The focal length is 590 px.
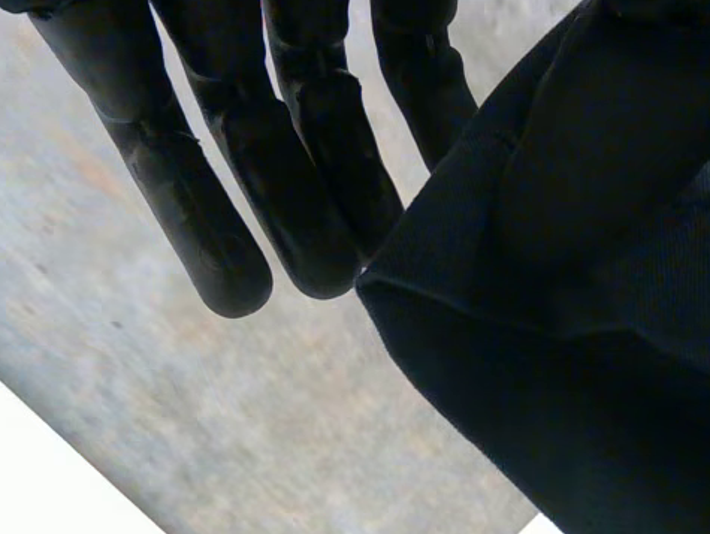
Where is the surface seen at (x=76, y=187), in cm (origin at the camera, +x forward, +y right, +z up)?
(61.7, -28.2, 8.0)

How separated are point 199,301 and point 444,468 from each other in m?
0.318

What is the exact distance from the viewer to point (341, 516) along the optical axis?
0.624 meters

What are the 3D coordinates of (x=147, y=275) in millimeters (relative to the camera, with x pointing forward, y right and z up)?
(619, -214, -10)

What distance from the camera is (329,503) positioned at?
624 mm

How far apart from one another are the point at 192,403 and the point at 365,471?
0.199 metres

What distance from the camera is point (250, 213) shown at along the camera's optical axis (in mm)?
625

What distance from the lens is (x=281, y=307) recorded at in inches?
24.46

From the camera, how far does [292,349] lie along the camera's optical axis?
62.2 cm

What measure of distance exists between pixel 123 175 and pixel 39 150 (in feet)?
0.282

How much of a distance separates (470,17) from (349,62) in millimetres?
135

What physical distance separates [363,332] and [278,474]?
179 mm

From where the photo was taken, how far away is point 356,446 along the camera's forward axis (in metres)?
0.623

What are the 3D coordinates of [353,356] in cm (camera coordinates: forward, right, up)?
(62.2, -0.1, -9.6)

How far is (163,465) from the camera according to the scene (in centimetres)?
62.2

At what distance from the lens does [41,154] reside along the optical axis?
61.7cm

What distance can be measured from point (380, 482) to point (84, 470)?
0.991ft

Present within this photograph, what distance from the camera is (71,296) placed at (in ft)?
2.031
